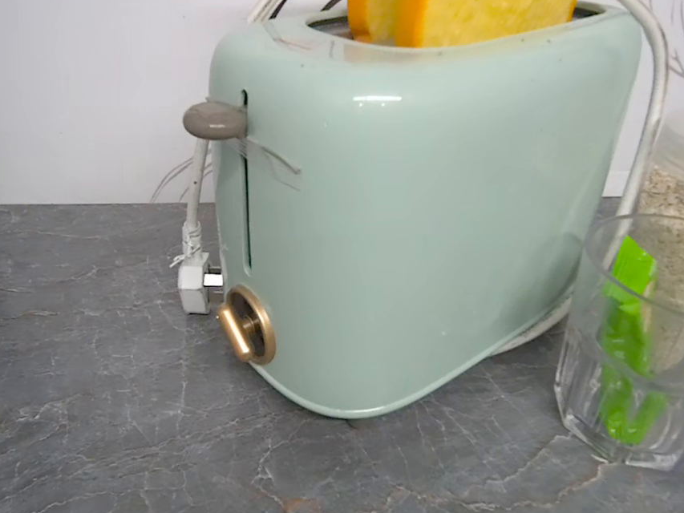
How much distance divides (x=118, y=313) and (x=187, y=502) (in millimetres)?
149

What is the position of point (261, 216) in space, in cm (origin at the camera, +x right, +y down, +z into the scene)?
(-3.6, -1.6, 23.0)

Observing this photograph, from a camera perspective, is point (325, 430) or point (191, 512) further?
point (325, 430)

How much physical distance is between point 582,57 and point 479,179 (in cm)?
7.1

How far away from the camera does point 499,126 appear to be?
224 millimetres

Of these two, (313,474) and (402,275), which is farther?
(313,474)

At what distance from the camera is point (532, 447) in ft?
0.90

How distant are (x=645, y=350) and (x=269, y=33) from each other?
0.20 m

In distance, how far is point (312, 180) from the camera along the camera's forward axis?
0.673 ft

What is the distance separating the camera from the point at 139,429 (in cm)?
26.6

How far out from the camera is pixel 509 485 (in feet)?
0.84

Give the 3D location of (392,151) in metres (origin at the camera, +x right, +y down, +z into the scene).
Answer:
(0.017, -0.035, 0.197)

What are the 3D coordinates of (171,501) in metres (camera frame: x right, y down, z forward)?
(-0.079, 0.105, 0.235)

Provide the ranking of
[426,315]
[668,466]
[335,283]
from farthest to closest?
1. [668,466]
2. [426,315]
3. [335,283]

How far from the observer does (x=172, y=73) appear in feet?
1.49

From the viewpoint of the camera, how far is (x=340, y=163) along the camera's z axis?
0.20 m

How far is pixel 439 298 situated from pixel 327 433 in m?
0.09

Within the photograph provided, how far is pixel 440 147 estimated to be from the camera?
0.21 m

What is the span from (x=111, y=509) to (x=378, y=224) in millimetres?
169

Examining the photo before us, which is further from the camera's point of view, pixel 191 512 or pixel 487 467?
pixel 487 467

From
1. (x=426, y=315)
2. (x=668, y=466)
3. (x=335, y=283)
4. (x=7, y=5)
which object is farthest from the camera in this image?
(x=7, y=5)

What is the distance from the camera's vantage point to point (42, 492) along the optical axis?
0.769 feet

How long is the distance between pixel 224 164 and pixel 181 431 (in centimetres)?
12.9
